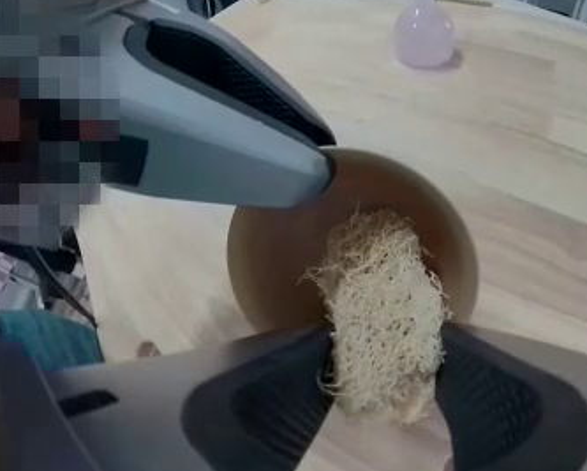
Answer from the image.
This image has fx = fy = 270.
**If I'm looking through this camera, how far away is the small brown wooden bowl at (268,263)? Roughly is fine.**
0.15 meters

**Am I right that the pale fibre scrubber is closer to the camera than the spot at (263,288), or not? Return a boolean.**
true

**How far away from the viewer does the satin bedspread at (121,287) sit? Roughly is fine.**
No satin bedspread in view, so I can't say.

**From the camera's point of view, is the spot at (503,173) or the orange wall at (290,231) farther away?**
The camera can't see the orange wall from here.

